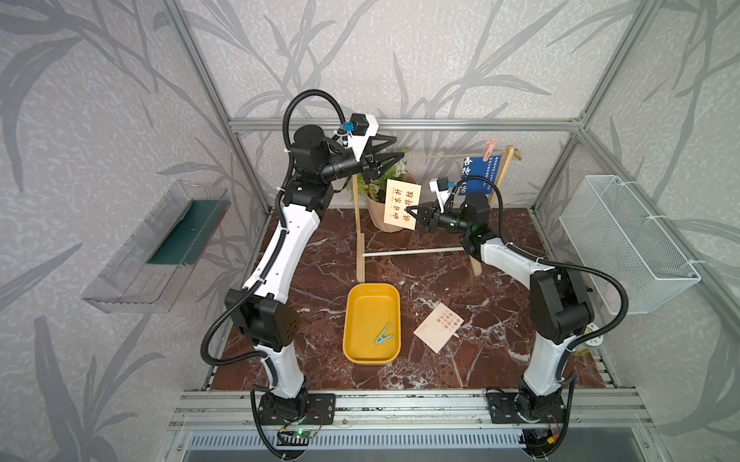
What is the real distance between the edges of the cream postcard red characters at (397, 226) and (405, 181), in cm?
14.2
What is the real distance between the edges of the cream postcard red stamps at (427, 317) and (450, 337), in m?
0.093
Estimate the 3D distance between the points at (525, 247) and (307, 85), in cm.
96.3
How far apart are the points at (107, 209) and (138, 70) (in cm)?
32.9
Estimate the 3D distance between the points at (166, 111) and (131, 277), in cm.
42.3
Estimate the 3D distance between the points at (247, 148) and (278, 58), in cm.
35.4
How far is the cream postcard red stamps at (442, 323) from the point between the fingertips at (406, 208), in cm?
38.5
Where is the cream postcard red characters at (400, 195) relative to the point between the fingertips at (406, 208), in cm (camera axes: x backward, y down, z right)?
0.9, -3.6, -1.7
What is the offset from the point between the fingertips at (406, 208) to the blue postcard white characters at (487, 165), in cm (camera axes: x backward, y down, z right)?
4.9, -11.3, 21.9
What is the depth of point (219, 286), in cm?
94.1
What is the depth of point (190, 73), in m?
0.807
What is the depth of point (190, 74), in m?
0.806
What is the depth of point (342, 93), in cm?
90.3
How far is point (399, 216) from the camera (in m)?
0.847
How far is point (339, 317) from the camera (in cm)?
92.0
